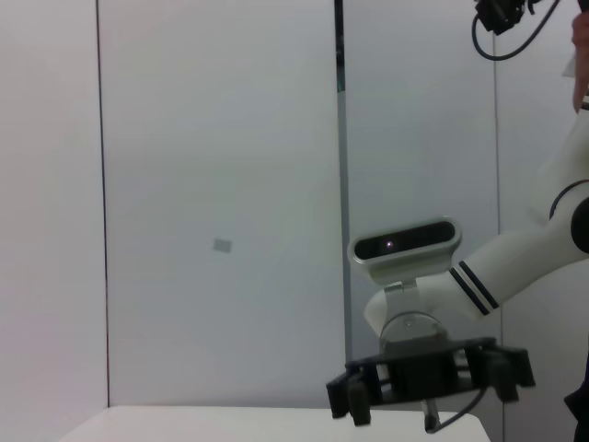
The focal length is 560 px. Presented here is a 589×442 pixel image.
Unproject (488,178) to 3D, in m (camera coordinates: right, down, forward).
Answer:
(0.504, -0.114, 1.423)

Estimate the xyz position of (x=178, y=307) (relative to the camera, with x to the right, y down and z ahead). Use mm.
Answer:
(-177, 135, 904)

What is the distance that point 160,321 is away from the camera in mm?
903

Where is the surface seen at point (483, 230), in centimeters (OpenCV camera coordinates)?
(49.0, 1.8, 141.6)

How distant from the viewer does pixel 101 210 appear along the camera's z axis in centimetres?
90.6

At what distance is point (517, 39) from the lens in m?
1.440

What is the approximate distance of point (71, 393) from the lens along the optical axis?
792mm

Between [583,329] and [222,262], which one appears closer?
[222,262]

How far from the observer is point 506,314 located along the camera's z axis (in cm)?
139.0

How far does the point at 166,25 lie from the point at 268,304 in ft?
1.600

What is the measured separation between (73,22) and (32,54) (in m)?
0.131

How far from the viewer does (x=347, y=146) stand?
1.432m

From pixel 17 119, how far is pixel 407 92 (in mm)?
985

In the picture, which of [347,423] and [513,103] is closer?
[347,423]

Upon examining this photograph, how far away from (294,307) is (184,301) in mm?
177

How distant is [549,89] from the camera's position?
4.670 feet

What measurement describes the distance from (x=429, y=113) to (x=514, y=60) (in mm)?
254

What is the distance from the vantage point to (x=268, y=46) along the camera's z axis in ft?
3.035

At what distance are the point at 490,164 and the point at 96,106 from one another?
969mm

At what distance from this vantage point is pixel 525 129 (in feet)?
4.676

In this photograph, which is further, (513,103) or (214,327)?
(513,103)
